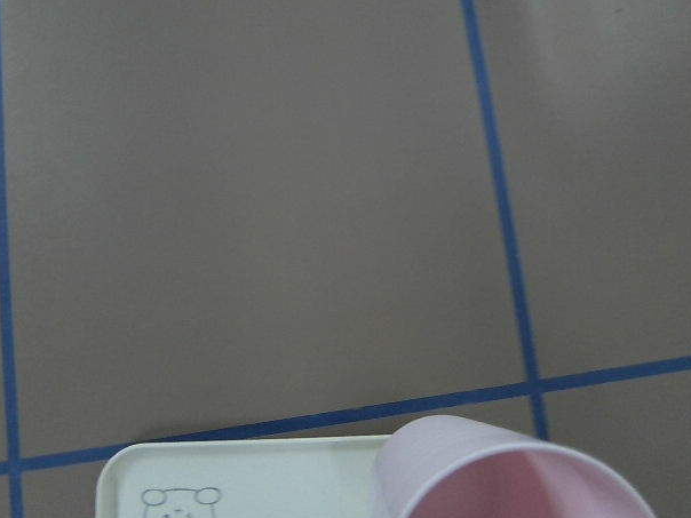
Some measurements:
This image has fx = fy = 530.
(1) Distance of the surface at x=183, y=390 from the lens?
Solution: 0.404 metres
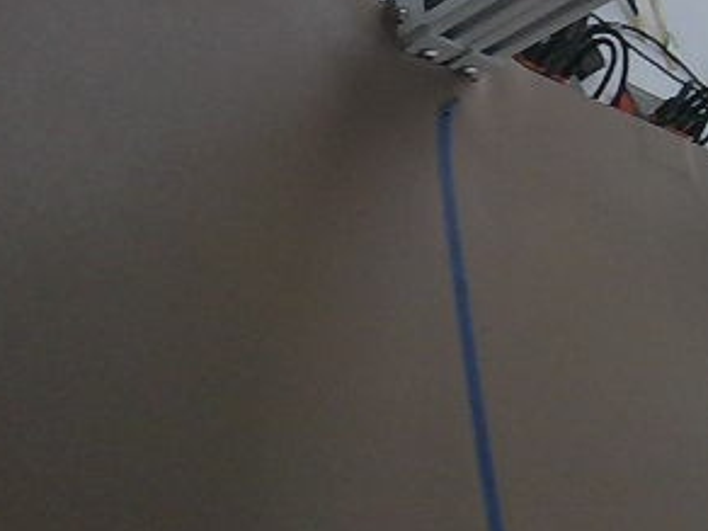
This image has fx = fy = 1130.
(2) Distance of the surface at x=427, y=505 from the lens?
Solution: 0.460 metres
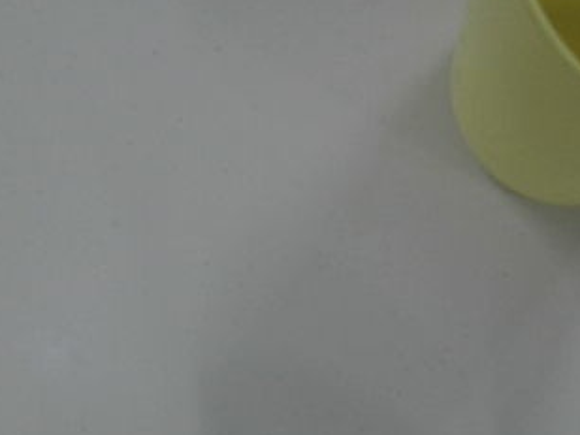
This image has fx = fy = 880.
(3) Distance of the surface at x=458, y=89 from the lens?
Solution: 0.206 metres
